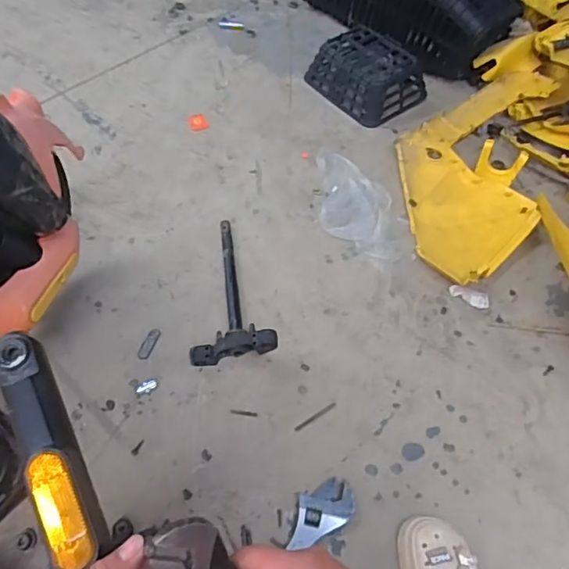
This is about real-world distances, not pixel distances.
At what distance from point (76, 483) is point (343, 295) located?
0.883m

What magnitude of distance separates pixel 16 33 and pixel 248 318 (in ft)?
4.439

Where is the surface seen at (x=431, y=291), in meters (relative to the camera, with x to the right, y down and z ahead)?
(0.332, 0.017, 1.189)

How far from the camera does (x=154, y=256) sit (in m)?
1.204

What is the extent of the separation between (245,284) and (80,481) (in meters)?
0.849

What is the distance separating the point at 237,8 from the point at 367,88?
2.360 ft

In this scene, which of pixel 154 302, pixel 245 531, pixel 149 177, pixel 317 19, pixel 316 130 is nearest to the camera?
pixel 245 531

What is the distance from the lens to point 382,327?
112.3 centimetres

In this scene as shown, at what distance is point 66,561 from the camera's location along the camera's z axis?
0.316m

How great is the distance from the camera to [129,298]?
113.1 cm

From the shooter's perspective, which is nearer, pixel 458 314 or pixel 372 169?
pixel 458 314

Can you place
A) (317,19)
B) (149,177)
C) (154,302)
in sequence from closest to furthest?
(154,302) → (149,177) → (317,19)

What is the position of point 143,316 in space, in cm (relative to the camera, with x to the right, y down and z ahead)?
(-29.6, 6.7, 110.9)

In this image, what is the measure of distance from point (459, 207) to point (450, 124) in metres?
0.304

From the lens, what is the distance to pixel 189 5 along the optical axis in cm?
186.5

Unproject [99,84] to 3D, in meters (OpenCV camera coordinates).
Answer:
(-0.552, -0.599, 1.575)

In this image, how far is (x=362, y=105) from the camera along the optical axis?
1527mm

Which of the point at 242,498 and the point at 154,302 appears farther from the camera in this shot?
the point at 154,302

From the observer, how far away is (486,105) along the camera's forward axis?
155.5 cm

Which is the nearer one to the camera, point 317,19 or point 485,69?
point 485,69

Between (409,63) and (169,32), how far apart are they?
2.626 ft

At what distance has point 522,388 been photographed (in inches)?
41.43

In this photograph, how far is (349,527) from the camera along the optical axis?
89.2cm
